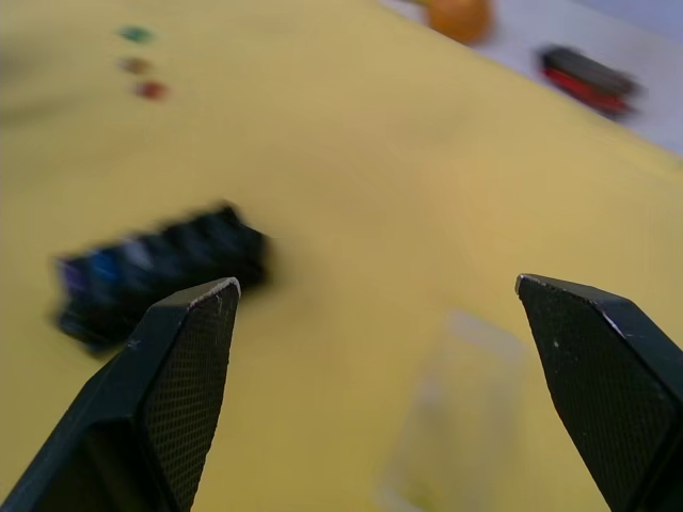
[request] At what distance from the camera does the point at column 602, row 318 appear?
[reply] 2.8 in
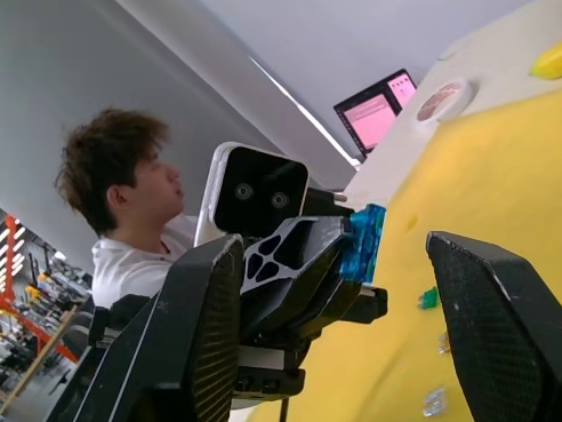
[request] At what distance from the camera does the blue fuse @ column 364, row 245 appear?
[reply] 4.5 in
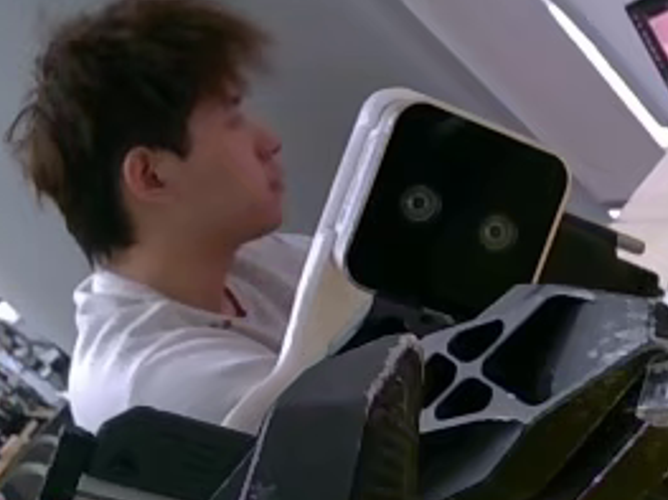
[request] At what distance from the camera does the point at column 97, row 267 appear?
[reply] 41.3 in
